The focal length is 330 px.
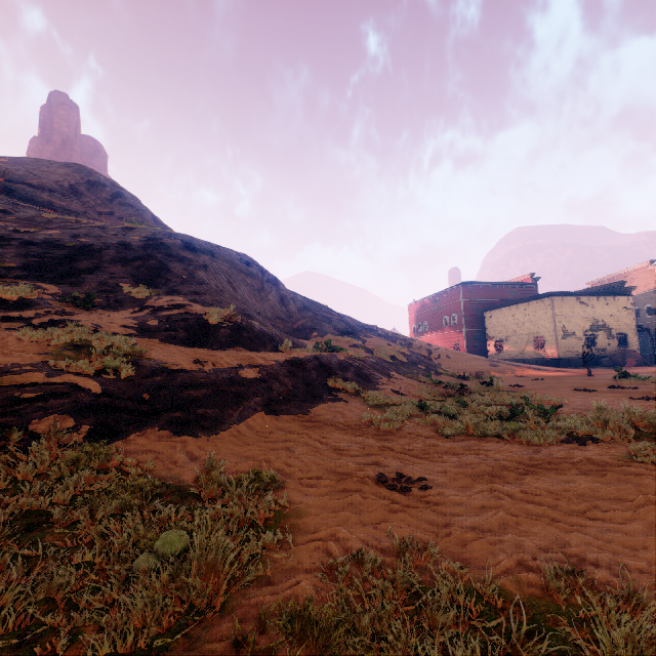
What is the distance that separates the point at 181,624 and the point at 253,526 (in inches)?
42.2

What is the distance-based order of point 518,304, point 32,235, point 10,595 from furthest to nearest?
point 518,304
point 32,235
point 10,595

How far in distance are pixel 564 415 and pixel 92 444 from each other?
28.8ft

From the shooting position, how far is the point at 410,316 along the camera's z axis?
191 feet

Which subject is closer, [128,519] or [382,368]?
[128,519]

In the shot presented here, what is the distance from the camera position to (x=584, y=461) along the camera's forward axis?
4.33 metres

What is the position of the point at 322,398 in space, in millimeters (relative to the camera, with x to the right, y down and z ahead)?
(-145, 1803, 8422)

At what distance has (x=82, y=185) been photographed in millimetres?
27641

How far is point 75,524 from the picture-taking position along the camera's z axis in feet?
9.29

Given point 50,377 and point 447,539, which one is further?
point 50,377

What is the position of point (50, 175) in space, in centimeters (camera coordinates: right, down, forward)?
(-2248, -1234, 2659)

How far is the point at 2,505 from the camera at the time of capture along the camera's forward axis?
10.0 ft

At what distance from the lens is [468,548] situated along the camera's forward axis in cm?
251

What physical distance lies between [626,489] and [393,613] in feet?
10.6

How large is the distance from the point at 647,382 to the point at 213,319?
17827 mm

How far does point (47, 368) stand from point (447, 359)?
83.1 ft

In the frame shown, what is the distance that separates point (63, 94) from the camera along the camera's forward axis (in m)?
70.8

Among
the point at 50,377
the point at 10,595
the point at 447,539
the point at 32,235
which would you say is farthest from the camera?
the point at 32,235

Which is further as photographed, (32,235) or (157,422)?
(32,235)

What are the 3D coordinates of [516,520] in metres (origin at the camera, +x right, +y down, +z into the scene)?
(1.67, 1.71, 2.92)

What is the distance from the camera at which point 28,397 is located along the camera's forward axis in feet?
15.0

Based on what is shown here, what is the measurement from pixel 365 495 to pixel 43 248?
594 inches

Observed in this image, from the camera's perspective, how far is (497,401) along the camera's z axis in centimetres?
980
